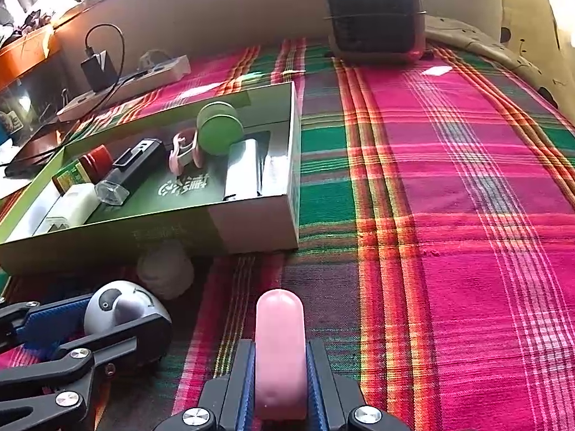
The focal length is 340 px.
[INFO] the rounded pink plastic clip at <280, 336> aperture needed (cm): 1.7
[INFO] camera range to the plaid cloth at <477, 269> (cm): 14.1
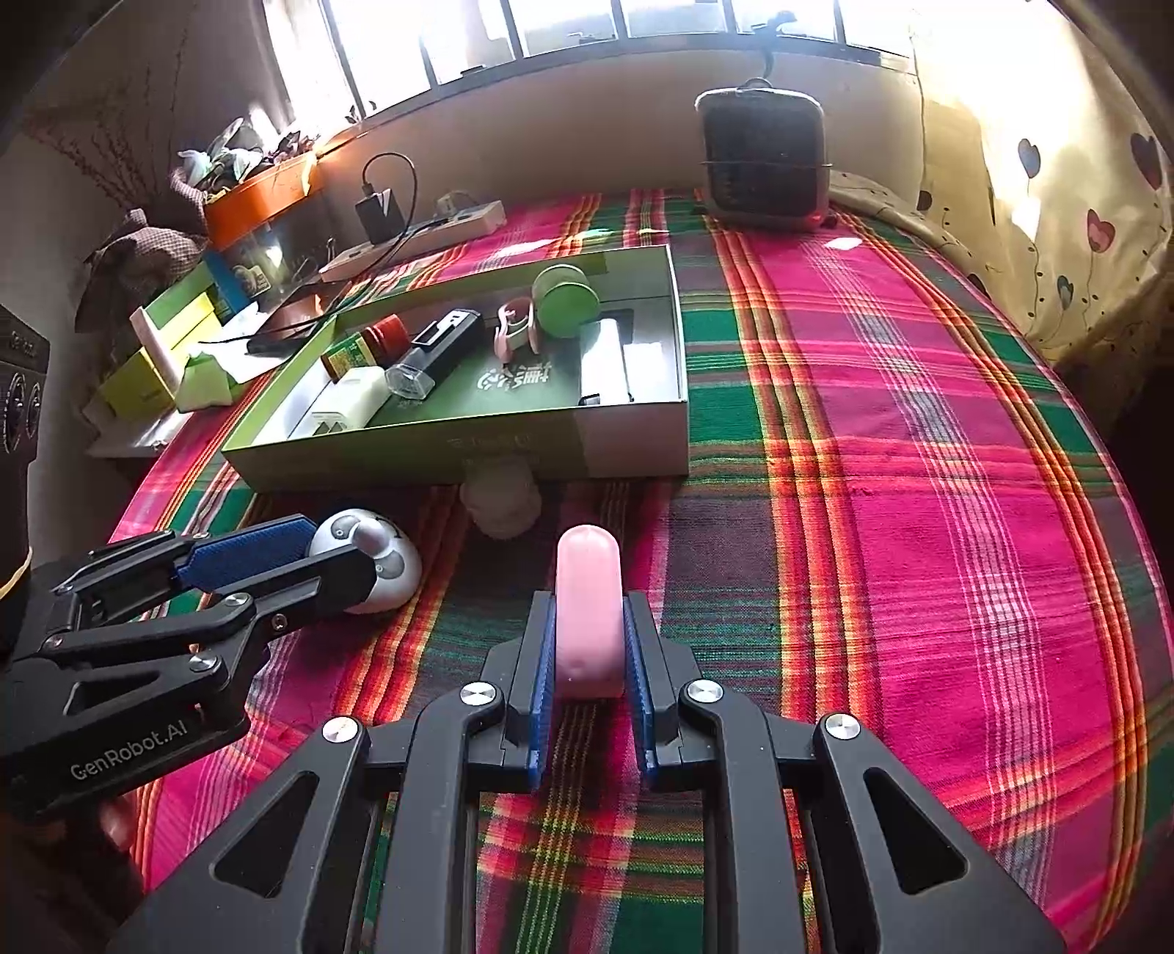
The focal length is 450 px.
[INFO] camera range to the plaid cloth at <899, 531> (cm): 12.9
